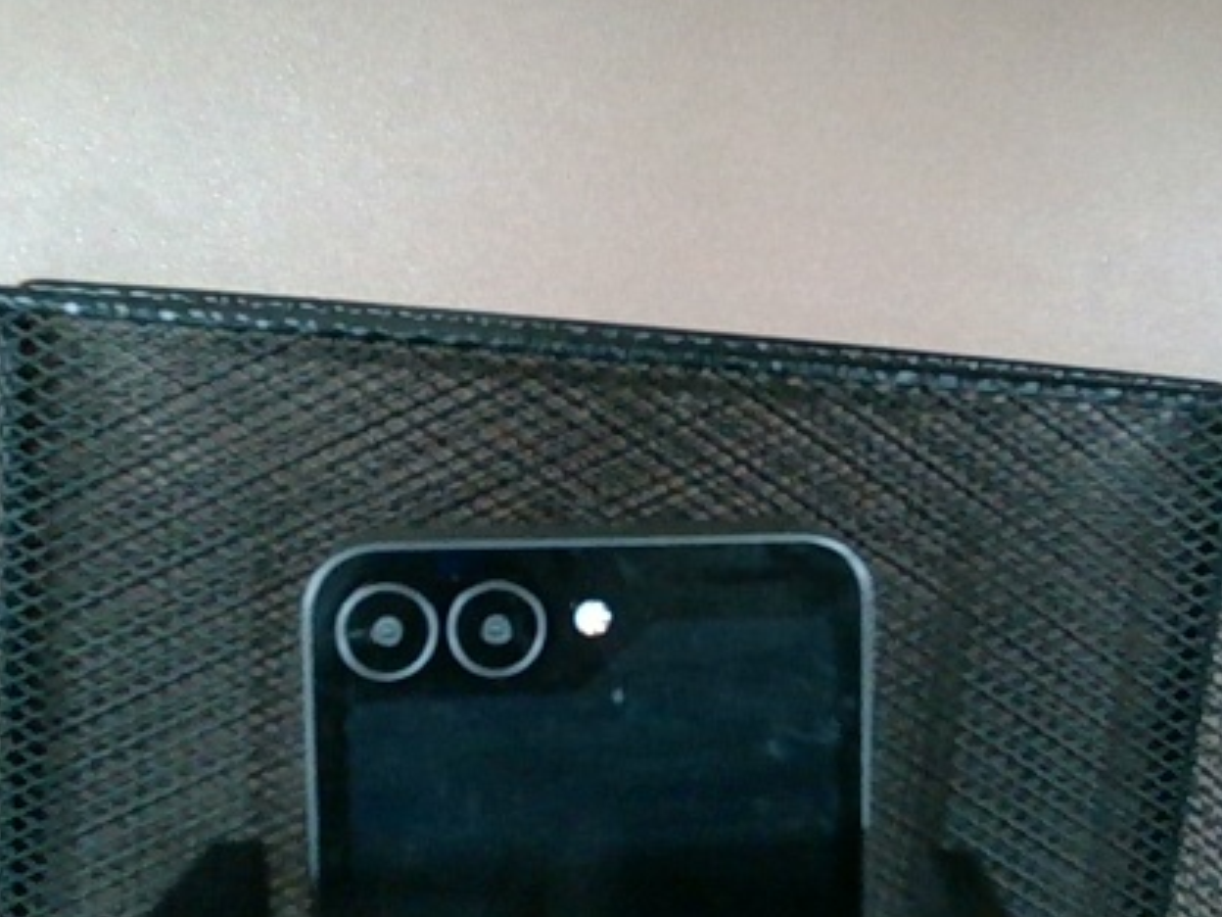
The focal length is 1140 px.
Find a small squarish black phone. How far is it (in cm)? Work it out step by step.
Pixel: (588, 847)
Opposite edges: (311, 859), (860, 840)
Span in pixels = sqrt((860 - 311)**2 + (859 - 840)**2) = 549 px
True span ~ 7.2 cm
Distance = focal length * true span / span in pixels = 1140 * 7.2 / 549 = 15.0 cm
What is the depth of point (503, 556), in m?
0.143
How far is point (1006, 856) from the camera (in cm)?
24.5
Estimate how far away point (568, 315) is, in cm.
22.1
